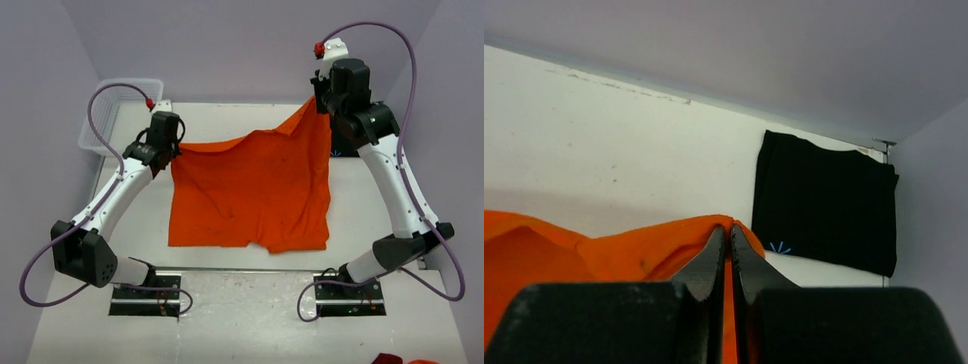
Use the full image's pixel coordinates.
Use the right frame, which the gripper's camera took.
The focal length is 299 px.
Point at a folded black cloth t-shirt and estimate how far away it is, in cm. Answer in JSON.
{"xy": [824, 205], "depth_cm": 57.2}
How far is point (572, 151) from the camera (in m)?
0.54
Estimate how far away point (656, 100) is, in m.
0.60
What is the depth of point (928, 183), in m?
0.56
